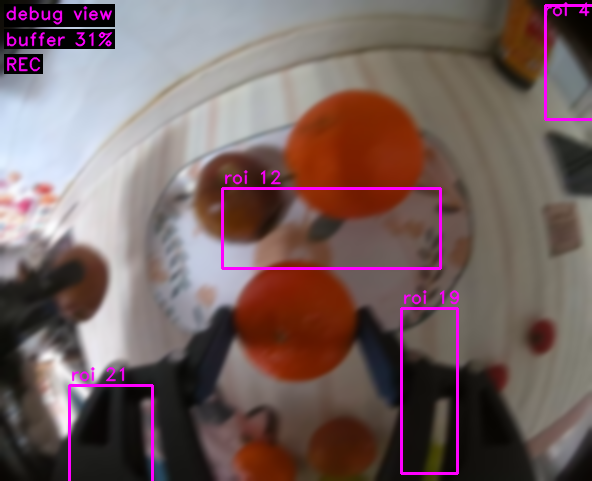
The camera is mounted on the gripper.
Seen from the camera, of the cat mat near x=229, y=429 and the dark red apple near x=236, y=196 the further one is the cat mat.
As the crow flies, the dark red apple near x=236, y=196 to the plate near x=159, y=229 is 12.5 centimeters.
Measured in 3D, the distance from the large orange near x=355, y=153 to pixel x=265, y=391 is 19.8 centimeters.
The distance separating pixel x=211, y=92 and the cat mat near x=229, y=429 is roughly 39.5 centimeters.
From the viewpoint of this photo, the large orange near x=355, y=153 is 9.6 centimeters away.
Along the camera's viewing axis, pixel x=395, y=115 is 9.4 centimeters out.
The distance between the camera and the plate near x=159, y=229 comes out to 20.3 centimeters.
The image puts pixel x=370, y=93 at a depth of 9.7 centimeters.
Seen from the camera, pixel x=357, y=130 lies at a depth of 9.3 centimeters.
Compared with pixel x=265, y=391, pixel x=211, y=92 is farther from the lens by 4.0 centimeters.
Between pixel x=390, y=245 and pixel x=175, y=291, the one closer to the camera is pixel x=390, y=245.
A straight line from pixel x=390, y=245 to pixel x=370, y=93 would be 10.1 centimeters long.
